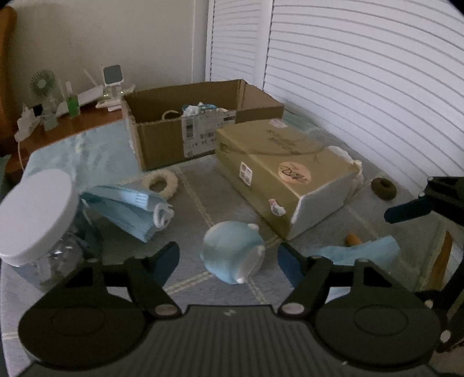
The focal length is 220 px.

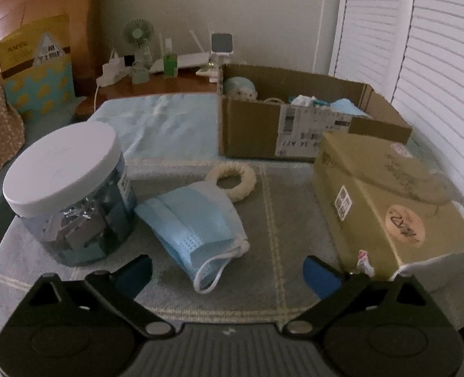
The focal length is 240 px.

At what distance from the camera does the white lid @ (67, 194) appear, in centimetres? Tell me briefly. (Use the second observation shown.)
11.2 centimetres.

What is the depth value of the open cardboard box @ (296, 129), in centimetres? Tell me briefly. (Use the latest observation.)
Depth: 22.3 centimetres.

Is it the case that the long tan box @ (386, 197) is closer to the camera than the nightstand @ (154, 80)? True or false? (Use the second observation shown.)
true

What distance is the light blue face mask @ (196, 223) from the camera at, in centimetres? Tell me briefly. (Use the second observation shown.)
13.9 centimetres.

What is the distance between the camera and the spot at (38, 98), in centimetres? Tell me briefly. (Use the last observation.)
It's about 50.6 centimetres away.

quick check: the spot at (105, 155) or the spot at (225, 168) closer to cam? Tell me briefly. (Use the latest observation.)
Closer: the spot at (105, 155)

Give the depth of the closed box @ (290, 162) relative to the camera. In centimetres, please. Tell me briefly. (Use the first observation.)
18.7 centimetres, roughly.

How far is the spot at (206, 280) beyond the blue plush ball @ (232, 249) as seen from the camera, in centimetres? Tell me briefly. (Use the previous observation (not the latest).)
About 2.4 centimetres.

